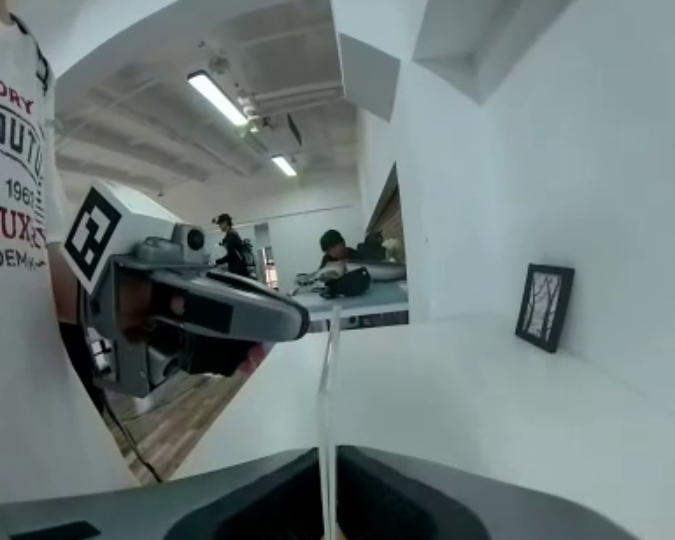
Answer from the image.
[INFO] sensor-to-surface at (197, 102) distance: 2.72 metres
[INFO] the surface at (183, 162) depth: 3.73 metres
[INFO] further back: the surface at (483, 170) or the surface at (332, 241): The surface at (332, 241)
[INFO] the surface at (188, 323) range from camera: 0.16 metres
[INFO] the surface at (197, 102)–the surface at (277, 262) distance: 2.52 metres
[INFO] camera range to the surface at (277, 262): 4.30 metres
